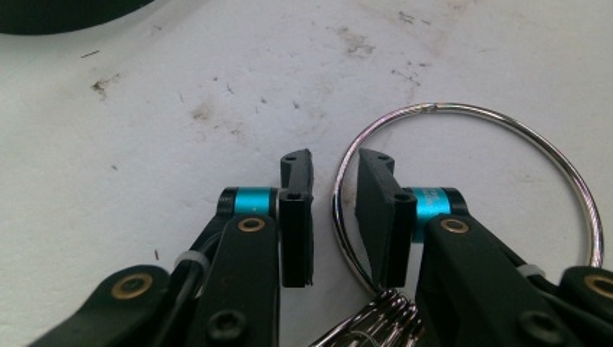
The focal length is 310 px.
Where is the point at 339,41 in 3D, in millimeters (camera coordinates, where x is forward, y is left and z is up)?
(147, -15, 62)

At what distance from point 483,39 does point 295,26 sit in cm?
8.9

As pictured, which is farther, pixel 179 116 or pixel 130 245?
pixel 179 116

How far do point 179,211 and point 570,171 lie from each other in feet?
0.472

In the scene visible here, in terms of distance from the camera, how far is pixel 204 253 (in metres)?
0.071

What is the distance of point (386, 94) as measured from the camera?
133mm

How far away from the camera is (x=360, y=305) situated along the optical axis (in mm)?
98

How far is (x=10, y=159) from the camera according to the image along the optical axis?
4.91 inches

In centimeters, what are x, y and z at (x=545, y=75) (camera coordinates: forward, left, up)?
(13.5, -10.4, 4.3)

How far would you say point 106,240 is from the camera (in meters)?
0.110

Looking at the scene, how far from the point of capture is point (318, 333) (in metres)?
0.095

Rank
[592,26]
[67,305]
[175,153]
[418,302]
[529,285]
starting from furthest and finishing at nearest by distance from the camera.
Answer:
[592,26]
[175,153]
[67,305]
[418,302]
[529,285]

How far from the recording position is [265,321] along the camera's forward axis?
0.047 meters

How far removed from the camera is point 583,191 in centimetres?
11.2

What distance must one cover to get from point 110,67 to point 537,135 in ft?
0.608

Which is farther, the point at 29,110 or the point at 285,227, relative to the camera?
the point at 29,110

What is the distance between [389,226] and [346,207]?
4.0 centimetres
